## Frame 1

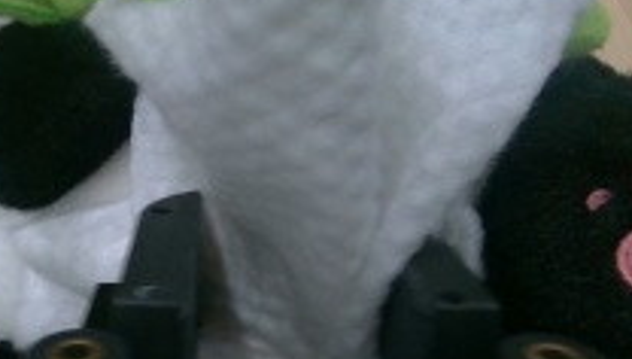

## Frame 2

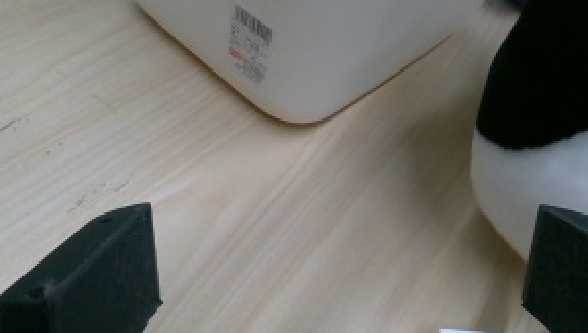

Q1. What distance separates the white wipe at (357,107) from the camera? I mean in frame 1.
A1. 0.082m

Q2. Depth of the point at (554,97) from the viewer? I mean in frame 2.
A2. 0.163m

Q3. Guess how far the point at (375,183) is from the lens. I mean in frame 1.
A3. 0.087m

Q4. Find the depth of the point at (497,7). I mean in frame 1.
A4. 0.087m

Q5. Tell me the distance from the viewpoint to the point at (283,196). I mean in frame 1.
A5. 0.088m

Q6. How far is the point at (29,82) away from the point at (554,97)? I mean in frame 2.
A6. 0.252m

